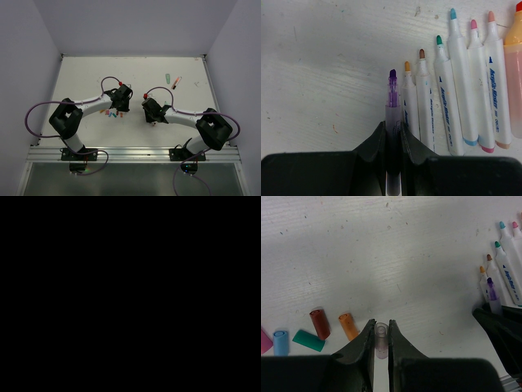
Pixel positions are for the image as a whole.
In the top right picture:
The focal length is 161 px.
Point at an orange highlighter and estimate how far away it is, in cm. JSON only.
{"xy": [514, 61], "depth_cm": 11.7}
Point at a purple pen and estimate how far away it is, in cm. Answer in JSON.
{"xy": [392, 94], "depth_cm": 11.7}
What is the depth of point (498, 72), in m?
0.12
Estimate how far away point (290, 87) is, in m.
0.15
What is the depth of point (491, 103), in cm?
12.9
